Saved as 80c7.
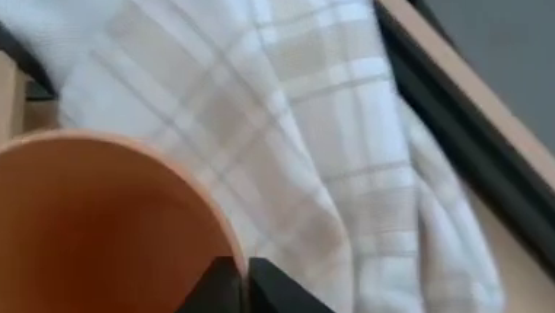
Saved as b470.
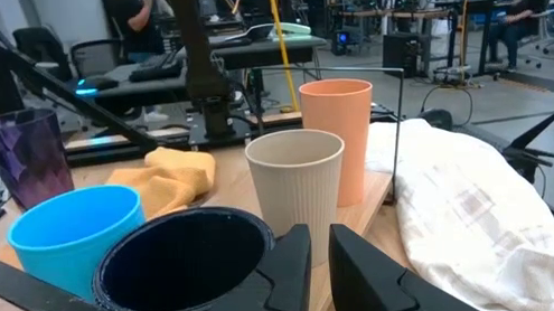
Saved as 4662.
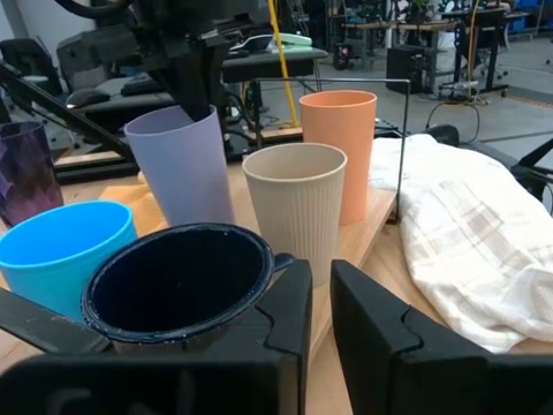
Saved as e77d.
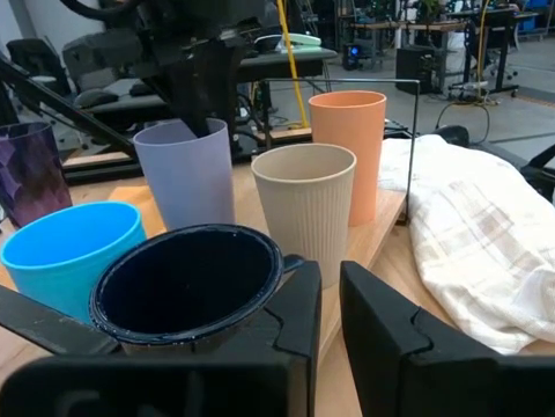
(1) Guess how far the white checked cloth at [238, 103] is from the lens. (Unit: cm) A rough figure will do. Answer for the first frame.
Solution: 21 cm.
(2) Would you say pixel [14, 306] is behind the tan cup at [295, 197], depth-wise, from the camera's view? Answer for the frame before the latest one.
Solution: No.
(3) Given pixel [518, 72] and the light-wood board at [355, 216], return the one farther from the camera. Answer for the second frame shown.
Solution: Pixel [518, 72].
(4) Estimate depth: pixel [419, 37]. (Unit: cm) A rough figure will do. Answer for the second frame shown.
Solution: 402 cm.
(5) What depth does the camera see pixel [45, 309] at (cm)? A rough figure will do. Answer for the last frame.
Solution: 12 cm.
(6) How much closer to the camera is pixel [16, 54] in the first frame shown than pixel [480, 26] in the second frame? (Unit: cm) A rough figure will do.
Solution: 382 cm.
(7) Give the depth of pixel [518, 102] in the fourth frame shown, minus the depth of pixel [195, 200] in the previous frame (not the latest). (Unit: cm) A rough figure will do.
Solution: 347 cm.
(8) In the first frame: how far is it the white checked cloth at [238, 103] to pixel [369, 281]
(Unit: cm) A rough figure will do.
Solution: 10 cm.
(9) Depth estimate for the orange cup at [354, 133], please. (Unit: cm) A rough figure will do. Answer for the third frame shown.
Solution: 35 cm.
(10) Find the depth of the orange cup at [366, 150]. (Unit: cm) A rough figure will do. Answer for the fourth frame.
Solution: 36 cm.
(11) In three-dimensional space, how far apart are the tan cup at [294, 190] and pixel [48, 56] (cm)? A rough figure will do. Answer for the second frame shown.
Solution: 390 cm.
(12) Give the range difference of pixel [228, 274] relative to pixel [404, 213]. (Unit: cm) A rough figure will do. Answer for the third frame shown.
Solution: -19 cm.
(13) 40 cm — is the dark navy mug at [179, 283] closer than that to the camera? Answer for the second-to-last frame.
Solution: Yes.
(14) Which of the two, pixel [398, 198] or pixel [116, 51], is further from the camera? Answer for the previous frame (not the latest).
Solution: Pixel [398, 198].
